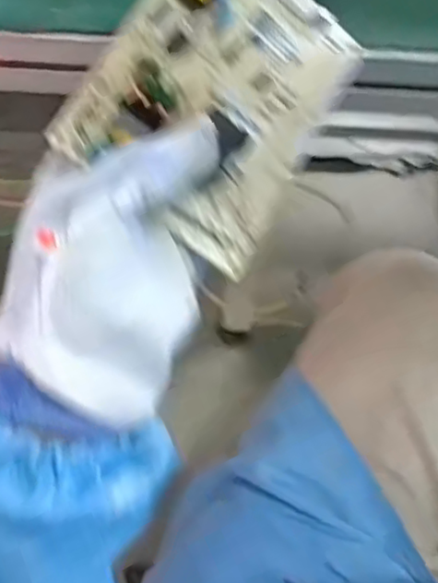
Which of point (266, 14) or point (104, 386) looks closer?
point (104, 386)

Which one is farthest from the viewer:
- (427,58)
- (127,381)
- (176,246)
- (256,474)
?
(256,474)

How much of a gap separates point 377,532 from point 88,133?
0.344m

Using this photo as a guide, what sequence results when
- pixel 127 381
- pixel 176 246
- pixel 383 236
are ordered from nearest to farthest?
1. pixel 127 381
2. pixel 176 246
3. pixel 383 236

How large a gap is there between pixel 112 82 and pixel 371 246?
1301 millimetres

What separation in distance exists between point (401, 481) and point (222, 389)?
1.050 meters

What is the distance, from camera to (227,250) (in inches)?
11.25

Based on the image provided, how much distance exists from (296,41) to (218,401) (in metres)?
1.286

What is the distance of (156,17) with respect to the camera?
27.0 cm

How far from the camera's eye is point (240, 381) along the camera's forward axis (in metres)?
1.533

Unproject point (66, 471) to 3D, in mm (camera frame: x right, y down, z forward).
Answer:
(-54, 63, 231)

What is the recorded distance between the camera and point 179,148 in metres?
0.244

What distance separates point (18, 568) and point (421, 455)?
0.353 m

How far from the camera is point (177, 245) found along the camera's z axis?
276mm

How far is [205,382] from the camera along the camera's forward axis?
153.5 centimetres

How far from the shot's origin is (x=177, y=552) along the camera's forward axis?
1.732 feet

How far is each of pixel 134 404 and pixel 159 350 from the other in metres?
0.023

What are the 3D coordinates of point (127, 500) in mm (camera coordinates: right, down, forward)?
(-32, 74, 233)

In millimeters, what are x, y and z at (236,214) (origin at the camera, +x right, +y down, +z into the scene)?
(8, -35, 288)

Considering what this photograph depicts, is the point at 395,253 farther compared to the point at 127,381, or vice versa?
the point at 395,253

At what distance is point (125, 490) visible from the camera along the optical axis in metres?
0.234

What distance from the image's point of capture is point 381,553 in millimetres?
447

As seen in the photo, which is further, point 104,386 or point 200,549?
point 200,549
